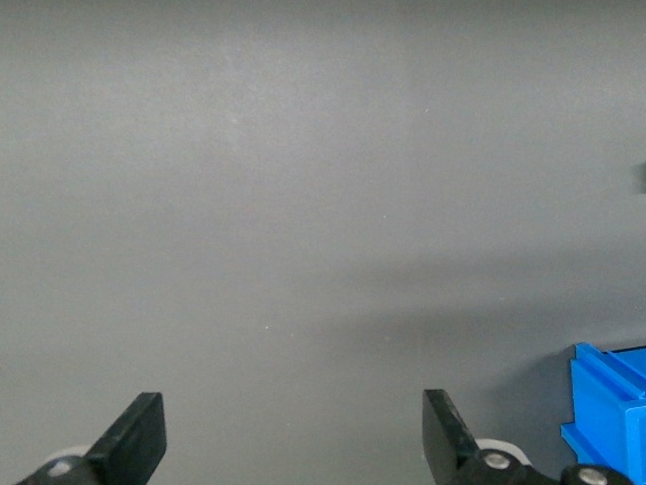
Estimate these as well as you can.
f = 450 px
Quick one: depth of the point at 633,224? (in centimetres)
about 55.2 centimetres
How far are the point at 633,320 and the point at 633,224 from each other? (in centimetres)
about 12.7 centimetres
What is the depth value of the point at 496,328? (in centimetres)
about 57.9 centimetres
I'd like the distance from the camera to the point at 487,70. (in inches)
about 20.7 inches
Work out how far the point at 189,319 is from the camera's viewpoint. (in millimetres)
about 589 millimetres
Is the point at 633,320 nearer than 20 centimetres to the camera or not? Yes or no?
no
